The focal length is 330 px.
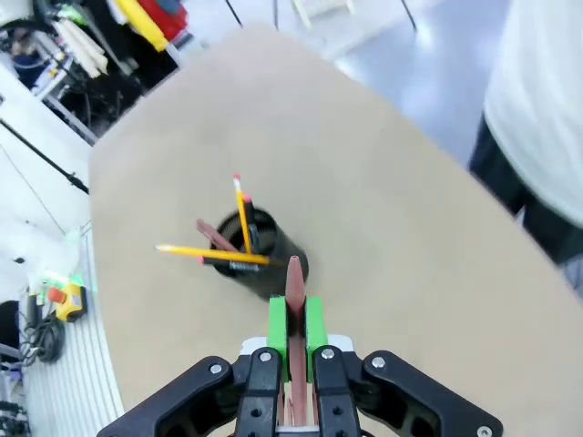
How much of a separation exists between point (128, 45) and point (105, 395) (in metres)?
1.663

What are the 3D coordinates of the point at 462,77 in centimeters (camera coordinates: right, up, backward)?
(98.8, 85.9, -161.3)

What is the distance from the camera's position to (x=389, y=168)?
43.5cm

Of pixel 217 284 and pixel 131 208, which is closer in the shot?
pixel 217 284

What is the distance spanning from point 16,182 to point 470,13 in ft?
9.367

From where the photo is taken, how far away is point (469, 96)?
1.538m

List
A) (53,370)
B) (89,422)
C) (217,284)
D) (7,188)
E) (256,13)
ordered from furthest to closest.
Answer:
(256,13) > (7,188) > (53,370) > (89,422) > (217,284)

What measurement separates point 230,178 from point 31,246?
611 mm

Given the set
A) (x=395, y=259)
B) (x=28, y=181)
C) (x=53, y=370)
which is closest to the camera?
(x=395, y=259)

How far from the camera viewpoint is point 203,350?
0.415m

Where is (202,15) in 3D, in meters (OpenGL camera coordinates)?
(-1.056, 2.504, -3.284)

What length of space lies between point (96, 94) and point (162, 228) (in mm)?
3021

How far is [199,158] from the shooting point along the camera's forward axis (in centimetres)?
58.8

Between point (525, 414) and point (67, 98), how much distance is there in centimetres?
376.8

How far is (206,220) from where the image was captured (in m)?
0.514

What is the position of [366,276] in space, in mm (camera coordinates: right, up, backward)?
(89, -60, -383)

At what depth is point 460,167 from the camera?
394 mm

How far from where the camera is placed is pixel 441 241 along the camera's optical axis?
36.6 centimetres

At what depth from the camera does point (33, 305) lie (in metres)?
0.792

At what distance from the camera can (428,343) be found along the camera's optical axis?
0.323 m

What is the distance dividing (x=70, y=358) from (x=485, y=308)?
90.3 cm

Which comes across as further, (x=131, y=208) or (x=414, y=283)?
(x=131, y=208)

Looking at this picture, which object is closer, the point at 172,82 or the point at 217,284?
the point at 217,284
